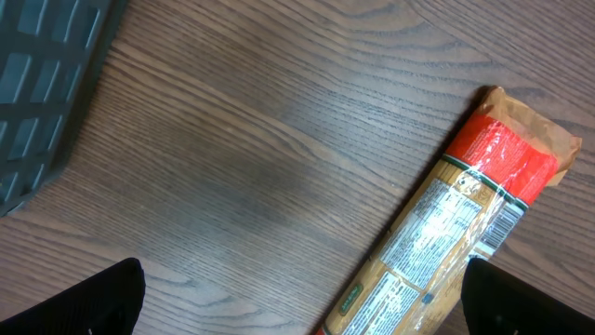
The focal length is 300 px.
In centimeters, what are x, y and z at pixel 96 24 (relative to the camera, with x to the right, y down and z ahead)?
(-12.9, -9.1, 19.0)

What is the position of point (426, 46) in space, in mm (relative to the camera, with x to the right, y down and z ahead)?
(103, -98, 242)

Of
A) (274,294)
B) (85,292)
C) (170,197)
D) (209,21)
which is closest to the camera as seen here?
(85,292)

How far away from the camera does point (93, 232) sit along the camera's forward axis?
260 millimetres

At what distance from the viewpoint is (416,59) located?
0.243 meters

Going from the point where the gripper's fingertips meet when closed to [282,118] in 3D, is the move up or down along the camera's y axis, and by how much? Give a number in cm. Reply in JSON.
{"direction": "up", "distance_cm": 7.4}

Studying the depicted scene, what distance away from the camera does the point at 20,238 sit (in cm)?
25.9

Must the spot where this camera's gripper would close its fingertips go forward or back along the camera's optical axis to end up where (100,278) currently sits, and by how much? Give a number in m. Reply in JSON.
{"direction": "back", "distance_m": 0.017}

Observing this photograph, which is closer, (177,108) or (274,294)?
(177,108)

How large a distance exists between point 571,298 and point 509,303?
321 mm

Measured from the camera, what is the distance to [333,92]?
0.246 metres

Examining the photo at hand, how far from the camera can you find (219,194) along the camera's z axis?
0.258 metres

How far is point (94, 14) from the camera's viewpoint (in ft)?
0.604

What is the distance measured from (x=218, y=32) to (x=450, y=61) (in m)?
0.188

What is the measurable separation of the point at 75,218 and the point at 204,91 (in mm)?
157

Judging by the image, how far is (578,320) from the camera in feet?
0.199

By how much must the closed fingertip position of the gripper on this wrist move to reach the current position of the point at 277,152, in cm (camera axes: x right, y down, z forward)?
(-1.7, -4.7, 15.8)

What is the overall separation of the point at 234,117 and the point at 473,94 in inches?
7.84

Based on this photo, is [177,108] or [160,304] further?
[160,304]

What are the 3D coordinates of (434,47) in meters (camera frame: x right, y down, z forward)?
(0.110, -0.097, 0.242)

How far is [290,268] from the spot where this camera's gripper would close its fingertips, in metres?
0.186

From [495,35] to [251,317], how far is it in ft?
1.058

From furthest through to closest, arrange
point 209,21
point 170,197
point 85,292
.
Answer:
point 170,197 > point 209,21 > point 85,292

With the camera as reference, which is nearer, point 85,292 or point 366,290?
point 85,292

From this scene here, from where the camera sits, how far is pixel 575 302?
290 mm

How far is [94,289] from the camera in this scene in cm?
7.4

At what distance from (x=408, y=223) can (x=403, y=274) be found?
0.135 feet
